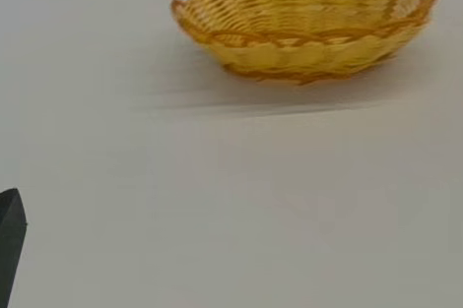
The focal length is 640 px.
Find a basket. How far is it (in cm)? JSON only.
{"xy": [298, 14], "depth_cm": 48.0}
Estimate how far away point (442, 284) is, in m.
0.34
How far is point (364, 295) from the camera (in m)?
0.34
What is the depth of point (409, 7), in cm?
44.0
